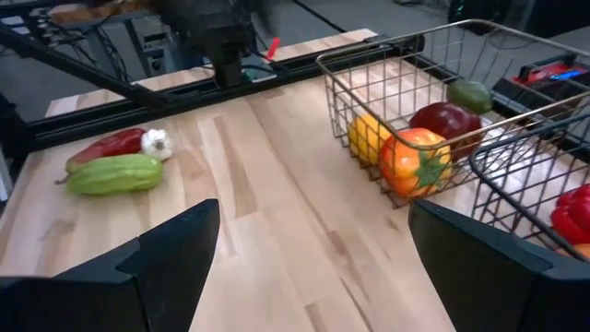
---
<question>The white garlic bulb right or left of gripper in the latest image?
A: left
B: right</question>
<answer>A</answer>
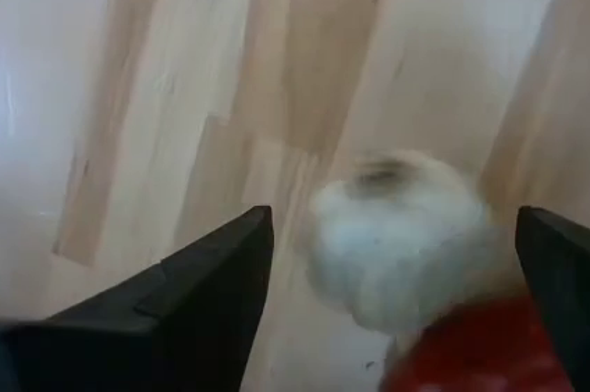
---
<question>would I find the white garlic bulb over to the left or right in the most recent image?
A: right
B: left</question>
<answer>A</answer>
